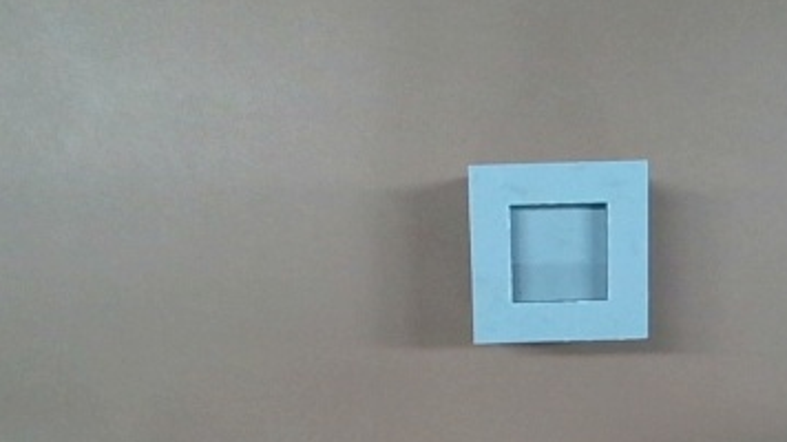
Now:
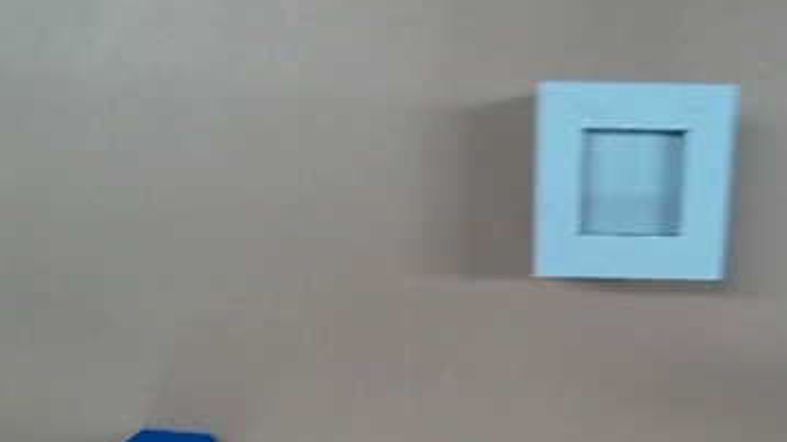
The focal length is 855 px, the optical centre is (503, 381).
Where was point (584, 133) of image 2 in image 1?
[513, 210]
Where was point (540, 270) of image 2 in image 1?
[480, 337]
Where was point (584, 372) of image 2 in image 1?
[534, 432]
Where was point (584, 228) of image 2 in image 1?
[518, 297]
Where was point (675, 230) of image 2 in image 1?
[602, 295]
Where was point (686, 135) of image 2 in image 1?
[606, 208]
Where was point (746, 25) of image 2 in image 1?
[662, 105]
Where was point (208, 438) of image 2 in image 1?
out of view
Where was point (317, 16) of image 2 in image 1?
[268, 114]
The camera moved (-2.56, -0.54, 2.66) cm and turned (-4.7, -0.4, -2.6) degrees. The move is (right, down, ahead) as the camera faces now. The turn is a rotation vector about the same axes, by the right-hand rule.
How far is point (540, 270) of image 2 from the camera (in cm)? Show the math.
Same point in image 1: (480, 337)
Lens distortion: small
Corrected for the turn = (480, 337) rotated by (4.7, 0.4, 2.6) degrees = (489, 265)
Disparity in x = 489 - 540 = -51 px
Pixels from centre = 489 - 503 = -14 px
Depth = (focal length * move right - pixels from centre * move ahead) / disparity = (855 * (-2.56) - (-14) * 2.66) / (-51) = (-2188.8 - (-37.24)) / (-51) = -2151.56 / (-51) = 42.2 cm
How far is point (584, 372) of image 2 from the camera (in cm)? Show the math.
Same point in image 1: (534, 432)
Lens distortion: small
Corrected for the turn = (534, 432) rotated by (4.7, 0.4, 2.6) degrees = (539, 363)
Disparity in x = 539 - 584 = -45 px
Pixels from centre = 539 - 503 = 36 px
Depth = (focal length * move right - pixels from centre * move ahead) / disparity = (855 * (-2.56) - 36 * 2.66) / (-45) = (-2188.8 - 95.76) / (-45) = -2284.56 / (-45) = 50.8 cm
